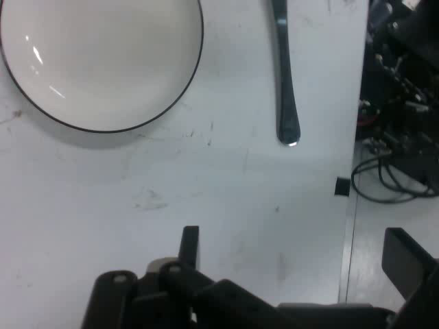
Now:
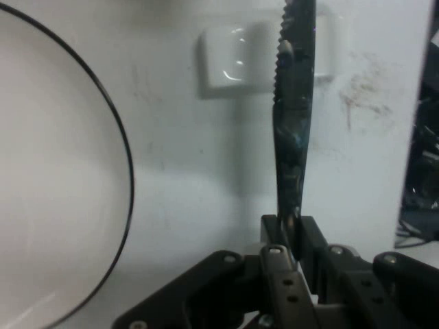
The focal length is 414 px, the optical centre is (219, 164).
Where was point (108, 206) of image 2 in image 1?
[183, 58]
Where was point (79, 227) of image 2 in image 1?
[165, 72]
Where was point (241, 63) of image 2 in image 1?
out of view
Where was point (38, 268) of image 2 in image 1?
[139, 97]
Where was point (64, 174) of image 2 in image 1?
[157, 37]
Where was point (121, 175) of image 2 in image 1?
[191, 38]
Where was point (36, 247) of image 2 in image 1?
[139, 84]
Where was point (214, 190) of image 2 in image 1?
[247, 51]
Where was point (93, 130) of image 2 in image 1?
[176, 10]
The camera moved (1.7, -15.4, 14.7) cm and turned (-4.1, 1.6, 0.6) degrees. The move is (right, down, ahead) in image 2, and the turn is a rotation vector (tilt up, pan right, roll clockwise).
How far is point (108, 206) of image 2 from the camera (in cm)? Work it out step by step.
In image 1: (183, 58)
Lens distortion: small
Corrected for the turn = (183, 58) rotated by (4.1, -1.6, -0.6) degrees = (169, 26)
Disparity in y = 26 − 206 = -180 px
Pixels from centre = 26 − 164 = -138 px
Depth = (focal length × move down − pixels from centre × move ahead) / disparity = (414 × (-15.4) − (-138) × 14.7) / (-180) = (-6375.6 − (-2028.6)) / (-180) = -4347 / (-180) = 24.1 cm
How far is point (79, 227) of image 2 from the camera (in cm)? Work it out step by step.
In image 1: (165, 72)
Lens distortion: small
Corrected for the turn = (165, 72) rotated by (4.1, -1.6, -0.6) degrees = (151, 41)
Disparity in y = 41 − 227 = -186 px
Pixels from centre = 41 − 164 = -123 px
Depth = (focal length × move down − pixels from centre × move ahead) / disparity = (414 × (-15.4) − (-123) × 14.7) / (-186) = (-6375.6 − (-1808.1)) / (-186) = -4567.5 / (-186) = 24.6 cm
